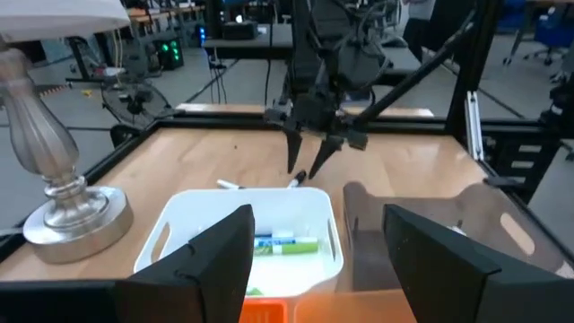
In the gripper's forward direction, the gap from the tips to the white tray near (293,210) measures 24.1 centimeters.
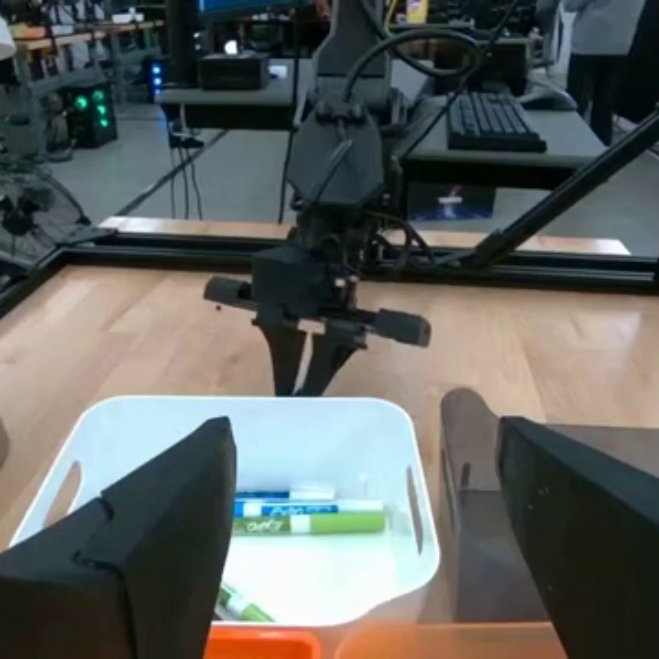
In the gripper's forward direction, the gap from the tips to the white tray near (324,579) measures 17.5 centimeters.
